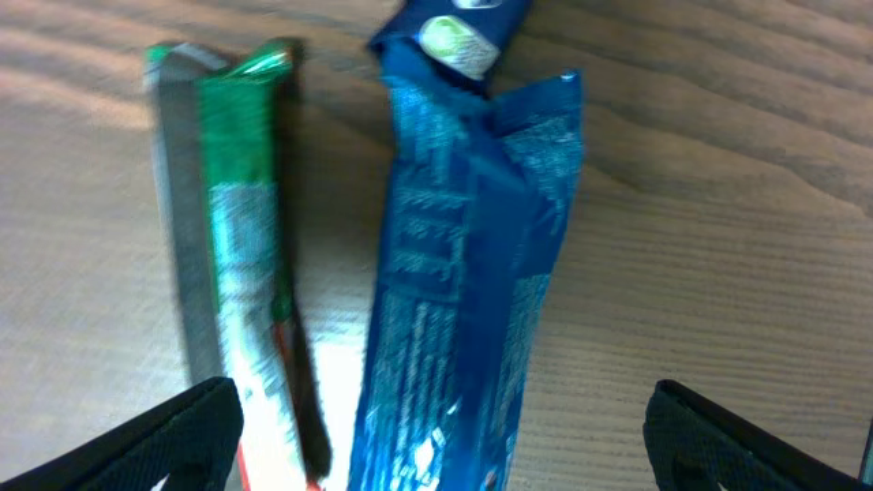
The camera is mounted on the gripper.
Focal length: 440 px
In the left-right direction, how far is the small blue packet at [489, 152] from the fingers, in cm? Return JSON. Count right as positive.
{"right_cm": 1.2}
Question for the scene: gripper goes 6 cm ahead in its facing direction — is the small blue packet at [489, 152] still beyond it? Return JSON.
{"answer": false}
